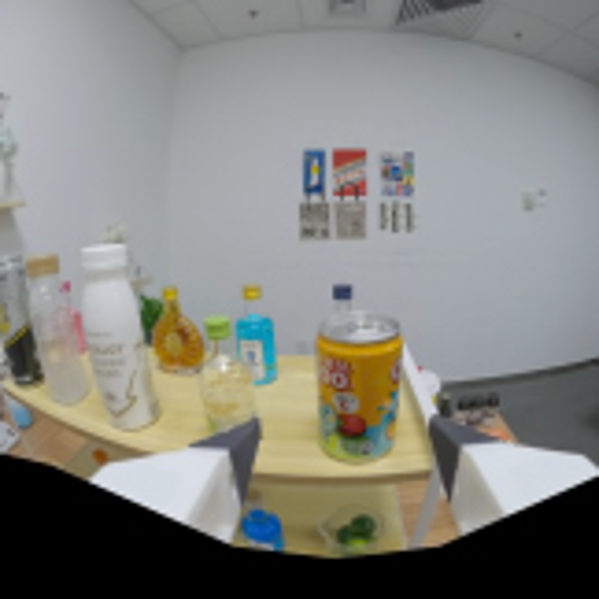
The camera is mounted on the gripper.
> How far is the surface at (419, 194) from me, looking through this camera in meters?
Roughly 1.83 m.
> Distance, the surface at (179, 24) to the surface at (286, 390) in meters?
Straight line: 2.29 m.
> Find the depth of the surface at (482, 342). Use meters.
Looks like 2.01 m.
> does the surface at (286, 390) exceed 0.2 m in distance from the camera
Yes
